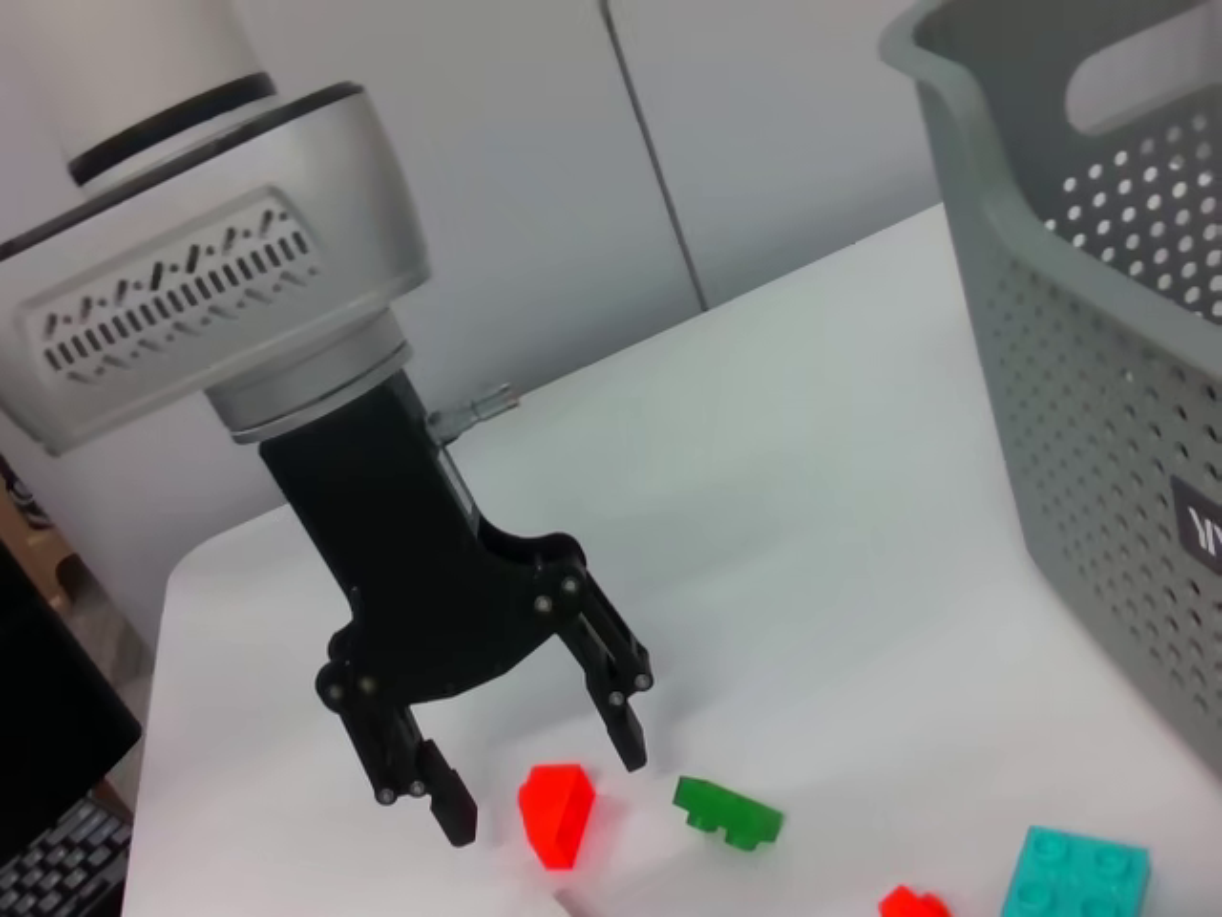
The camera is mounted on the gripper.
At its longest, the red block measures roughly 3 centimeters.
